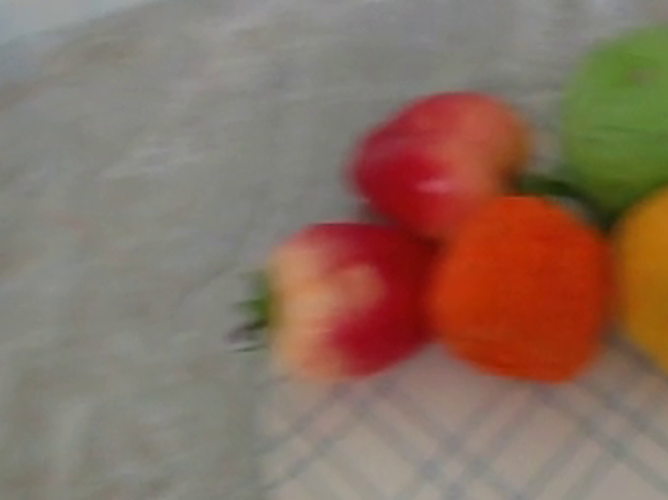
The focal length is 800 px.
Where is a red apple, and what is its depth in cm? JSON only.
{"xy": [441, 157], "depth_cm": 28.5}
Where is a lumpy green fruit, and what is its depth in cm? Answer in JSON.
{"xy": [652, 106], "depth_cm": 25.6}
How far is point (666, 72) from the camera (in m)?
0.257
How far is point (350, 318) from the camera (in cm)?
26.7
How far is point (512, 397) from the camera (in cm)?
28.7
